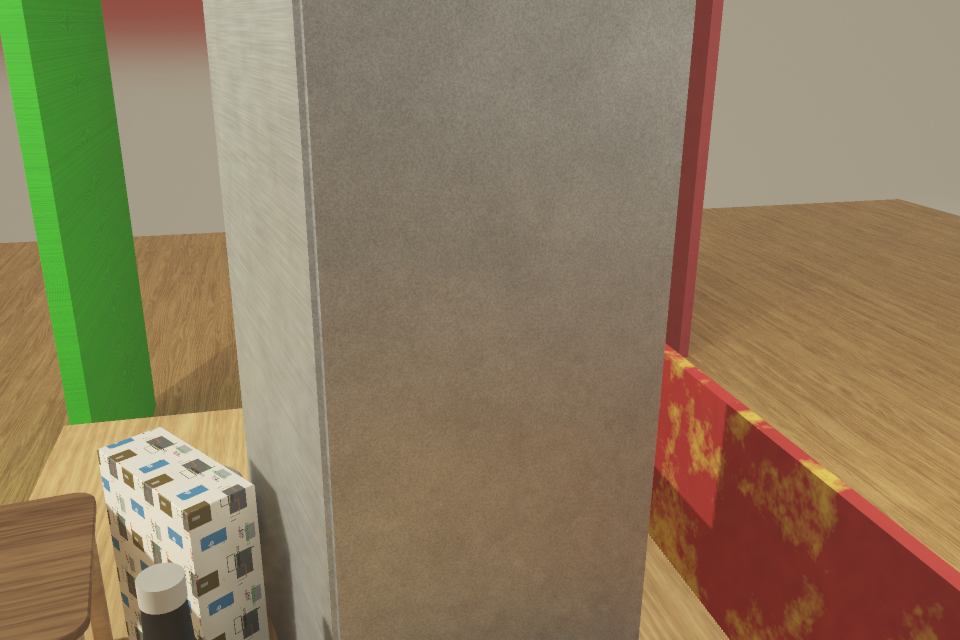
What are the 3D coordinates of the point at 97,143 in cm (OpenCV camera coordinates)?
(-97.6, -45.0, 210.6)

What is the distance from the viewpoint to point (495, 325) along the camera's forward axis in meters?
0.52

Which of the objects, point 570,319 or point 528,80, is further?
point 570,319

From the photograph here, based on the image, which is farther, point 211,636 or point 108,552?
point 108,552

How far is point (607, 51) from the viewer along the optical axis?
19.48 inches

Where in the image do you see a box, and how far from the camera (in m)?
(186, 529), 0.644 m

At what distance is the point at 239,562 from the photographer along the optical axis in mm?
686

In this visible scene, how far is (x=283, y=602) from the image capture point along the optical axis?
0.74 meters

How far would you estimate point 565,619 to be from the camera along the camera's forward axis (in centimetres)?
63.0

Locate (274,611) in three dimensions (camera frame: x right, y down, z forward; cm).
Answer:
(-19.9, 28.2, 79.9)

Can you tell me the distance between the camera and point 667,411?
1228mm

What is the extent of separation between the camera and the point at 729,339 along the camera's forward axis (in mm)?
3356

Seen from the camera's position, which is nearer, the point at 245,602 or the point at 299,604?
the point at 299,604

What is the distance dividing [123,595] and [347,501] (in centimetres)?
39.6

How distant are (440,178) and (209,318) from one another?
128.87 inches

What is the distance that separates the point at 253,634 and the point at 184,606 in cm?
20.4

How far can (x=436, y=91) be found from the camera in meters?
0.46

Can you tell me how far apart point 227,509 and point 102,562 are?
35.1cm
